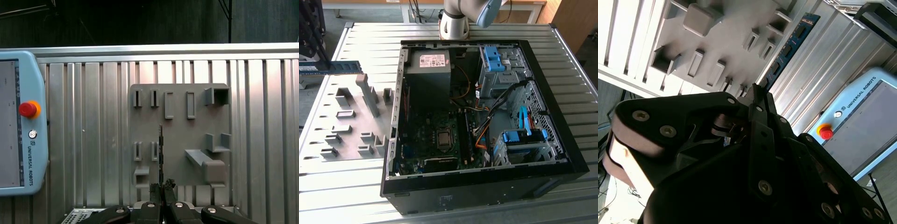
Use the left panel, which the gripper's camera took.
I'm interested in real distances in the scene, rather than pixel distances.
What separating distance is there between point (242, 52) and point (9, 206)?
610mm

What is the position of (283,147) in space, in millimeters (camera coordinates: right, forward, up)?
(292, 396, -72)

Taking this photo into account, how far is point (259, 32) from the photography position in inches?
48.74

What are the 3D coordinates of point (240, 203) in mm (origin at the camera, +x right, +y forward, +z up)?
(198, 394, -191)

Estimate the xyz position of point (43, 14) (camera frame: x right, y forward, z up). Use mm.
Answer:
(-706, 1235, 677)

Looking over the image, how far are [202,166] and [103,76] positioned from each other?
0.900ft

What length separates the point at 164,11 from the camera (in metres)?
1.24

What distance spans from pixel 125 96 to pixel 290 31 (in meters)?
1.41

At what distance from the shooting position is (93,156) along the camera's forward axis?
15.75 inches

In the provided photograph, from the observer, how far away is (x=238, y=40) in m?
1.23

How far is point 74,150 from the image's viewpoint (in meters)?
0.40

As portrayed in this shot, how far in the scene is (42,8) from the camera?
3.500 ft

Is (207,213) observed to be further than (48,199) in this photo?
No

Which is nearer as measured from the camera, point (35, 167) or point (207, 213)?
point (207, 213)

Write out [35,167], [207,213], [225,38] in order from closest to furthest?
1. [207,213]
2. [35,167]
3. [225,38]

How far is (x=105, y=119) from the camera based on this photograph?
401 millimetres

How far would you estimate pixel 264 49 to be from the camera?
401 mm

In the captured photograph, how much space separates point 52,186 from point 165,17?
1.21 m

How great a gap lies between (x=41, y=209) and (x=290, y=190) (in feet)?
1.78

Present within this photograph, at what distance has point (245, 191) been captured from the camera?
39.4 centimetres

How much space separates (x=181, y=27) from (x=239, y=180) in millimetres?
1110

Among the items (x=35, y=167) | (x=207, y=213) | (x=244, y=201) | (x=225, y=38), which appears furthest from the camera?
(x=225, y=38)
